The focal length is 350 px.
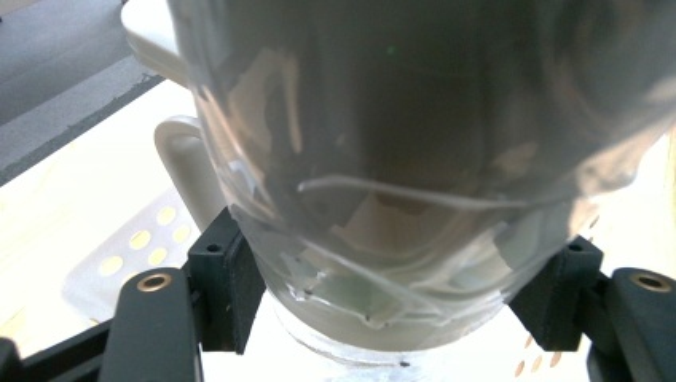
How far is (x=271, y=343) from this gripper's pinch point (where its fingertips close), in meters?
0.100

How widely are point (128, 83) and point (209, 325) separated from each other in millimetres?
1429

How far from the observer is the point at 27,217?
8.70 inches

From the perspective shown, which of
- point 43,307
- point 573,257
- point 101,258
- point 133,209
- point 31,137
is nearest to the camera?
point 573,257

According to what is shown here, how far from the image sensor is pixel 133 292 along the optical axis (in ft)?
0.204

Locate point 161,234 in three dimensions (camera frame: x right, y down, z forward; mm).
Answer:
(-77, 20, 151)

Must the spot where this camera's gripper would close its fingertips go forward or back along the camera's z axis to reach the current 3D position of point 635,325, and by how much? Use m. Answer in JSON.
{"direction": "back", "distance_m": 0.059}

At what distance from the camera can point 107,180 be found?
239 millimetres

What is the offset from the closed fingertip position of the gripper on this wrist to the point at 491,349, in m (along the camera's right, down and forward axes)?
(0.066, 0.071, 0.056)

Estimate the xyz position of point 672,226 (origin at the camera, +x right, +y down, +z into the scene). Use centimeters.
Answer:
(20.6, 2.2, 21.0)

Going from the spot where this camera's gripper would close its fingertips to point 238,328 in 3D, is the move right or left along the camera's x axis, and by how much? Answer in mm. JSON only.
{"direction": "left", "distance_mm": 32}

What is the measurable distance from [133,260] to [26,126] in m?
1.355

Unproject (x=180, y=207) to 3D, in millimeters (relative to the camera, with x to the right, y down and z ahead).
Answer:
(-70, 8, 155)

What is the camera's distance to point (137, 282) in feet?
0.212

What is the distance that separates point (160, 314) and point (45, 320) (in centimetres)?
18.3

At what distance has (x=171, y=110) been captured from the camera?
0.280 metres

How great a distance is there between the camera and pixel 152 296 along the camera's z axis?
61mm

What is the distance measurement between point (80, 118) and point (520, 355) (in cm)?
137.9

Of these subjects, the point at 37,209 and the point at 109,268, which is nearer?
the point at 109,268

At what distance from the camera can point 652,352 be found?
0.049m

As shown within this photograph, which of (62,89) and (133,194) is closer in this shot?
(133,194)

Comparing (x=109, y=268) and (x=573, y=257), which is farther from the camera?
(x=109, y=268)

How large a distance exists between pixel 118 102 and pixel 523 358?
136.5 centimetres

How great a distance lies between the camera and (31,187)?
236 millimetres

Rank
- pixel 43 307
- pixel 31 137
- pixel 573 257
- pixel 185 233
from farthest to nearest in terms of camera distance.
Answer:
pixel 31 137 → pixel 43 307 → pixel 185 233 → pixel 573 257

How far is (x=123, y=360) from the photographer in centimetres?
4.8

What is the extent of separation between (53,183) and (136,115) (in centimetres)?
7.8
